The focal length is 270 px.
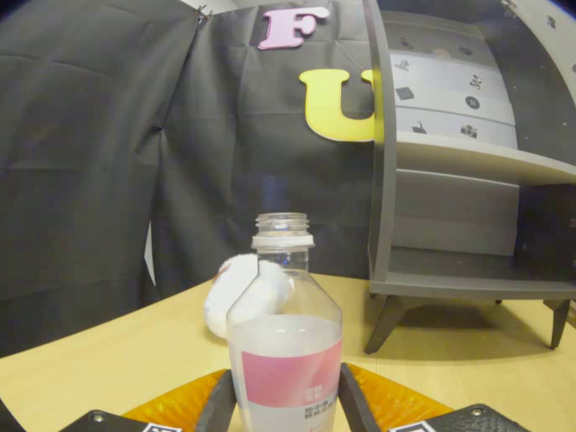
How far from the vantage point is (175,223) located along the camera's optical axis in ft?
0.923

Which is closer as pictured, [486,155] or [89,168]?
[486,155]

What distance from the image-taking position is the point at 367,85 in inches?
9.55

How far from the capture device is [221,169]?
0.274 meters

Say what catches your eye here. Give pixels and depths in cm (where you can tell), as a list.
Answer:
- clear bottle (285,334)
- grey cabinet (463,159): 11.5 cm

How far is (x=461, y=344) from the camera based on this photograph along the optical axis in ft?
0.434

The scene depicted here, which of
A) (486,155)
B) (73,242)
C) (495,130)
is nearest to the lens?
(486,155)

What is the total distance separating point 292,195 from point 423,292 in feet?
0.585

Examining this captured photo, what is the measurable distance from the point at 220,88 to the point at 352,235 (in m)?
0.239

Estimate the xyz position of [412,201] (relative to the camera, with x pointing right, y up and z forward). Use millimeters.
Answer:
(92, 13, 182)

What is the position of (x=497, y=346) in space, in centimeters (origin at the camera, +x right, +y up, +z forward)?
(14.7, -9.8, 12.1)

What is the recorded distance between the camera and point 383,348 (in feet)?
0.455

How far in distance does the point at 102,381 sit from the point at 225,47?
39.5cm

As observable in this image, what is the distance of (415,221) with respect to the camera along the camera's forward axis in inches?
7.22

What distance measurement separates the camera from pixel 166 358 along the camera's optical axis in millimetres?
111

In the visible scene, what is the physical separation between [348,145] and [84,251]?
28.6cm

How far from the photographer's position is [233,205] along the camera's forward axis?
277 millimetres

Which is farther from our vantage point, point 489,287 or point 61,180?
point 61,180
